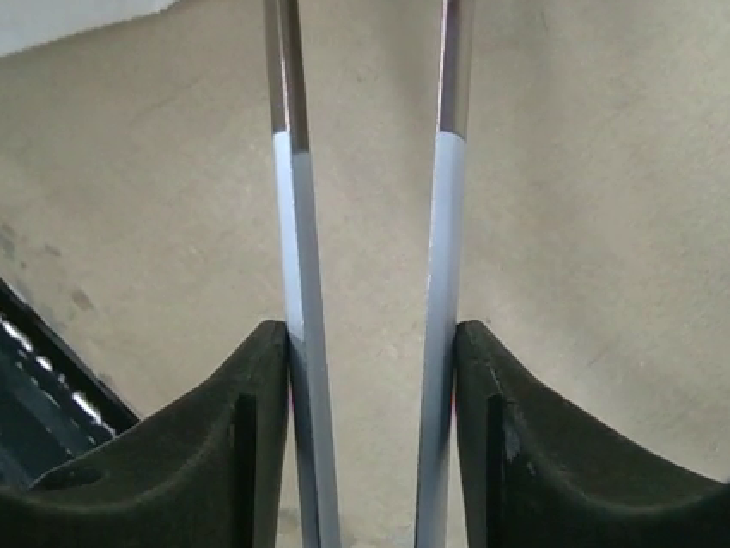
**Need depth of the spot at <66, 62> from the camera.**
It's about 23.7 cm away.

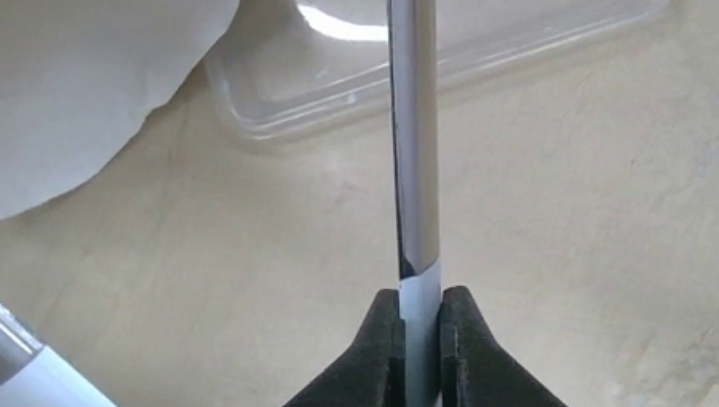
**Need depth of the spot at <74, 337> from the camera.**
It's about 41.0 cm away.

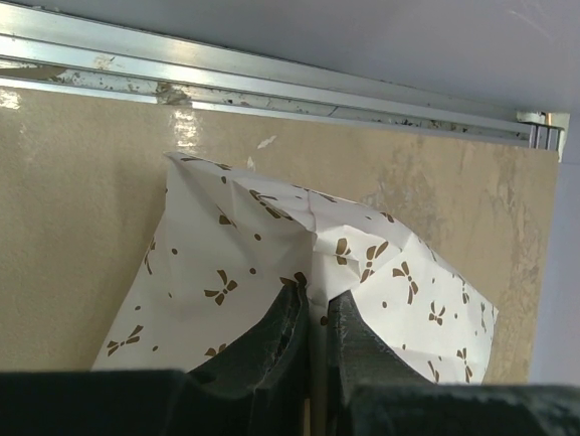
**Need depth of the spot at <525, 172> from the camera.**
It's about 45.7 cm away.

